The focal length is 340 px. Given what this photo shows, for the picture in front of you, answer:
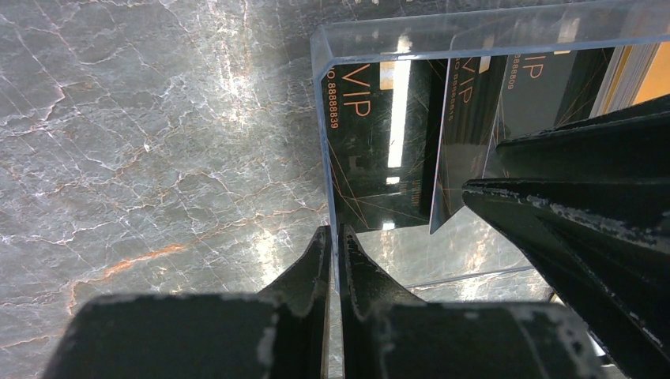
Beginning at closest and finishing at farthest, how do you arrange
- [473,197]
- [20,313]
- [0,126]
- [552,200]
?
[552,200] < [473,197] < [0,126] < [20,313]

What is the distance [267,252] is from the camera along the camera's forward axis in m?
0.21

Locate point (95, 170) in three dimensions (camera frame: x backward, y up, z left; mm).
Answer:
(-165, 10, 119)

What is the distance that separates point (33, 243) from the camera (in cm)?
18.5

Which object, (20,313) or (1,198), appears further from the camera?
(20,313)

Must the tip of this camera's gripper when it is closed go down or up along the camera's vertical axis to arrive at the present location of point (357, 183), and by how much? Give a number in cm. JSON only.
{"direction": "up", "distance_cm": 2.2}

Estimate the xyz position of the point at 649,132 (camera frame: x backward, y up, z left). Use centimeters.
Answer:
(-8.8, 1.5, -8.0)

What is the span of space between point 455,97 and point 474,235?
118 mm

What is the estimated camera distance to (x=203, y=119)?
0.16 metres

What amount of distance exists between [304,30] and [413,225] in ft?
0.33

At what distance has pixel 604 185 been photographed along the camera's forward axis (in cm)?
8.3

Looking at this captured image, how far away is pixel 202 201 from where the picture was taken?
18.2 cm

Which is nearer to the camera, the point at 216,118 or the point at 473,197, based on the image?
the point at 473,197

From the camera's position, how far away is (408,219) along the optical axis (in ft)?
0.53

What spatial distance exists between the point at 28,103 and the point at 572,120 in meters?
0.25

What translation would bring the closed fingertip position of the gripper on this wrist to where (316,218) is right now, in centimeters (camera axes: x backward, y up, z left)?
(-4.8, 0.3, 1.2)

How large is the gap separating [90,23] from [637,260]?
19.3 cm

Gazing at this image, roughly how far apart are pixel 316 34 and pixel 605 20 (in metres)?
0.12

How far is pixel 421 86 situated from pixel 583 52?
0.09 metres

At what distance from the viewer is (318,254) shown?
4.22 inches

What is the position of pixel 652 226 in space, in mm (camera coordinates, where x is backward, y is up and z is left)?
(-65, -7, -60)

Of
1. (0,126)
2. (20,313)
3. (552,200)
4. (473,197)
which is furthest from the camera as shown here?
(20,313)

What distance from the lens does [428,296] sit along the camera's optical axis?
0.25 meters

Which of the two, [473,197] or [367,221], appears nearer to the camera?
[473,197]

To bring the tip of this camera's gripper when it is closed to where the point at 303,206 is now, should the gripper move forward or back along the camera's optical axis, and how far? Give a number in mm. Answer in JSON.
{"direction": "forward", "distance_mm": 42}

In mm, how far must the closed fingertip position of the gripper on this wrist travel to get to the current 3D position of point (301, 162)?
46

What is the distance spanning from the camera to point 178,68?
143 mm
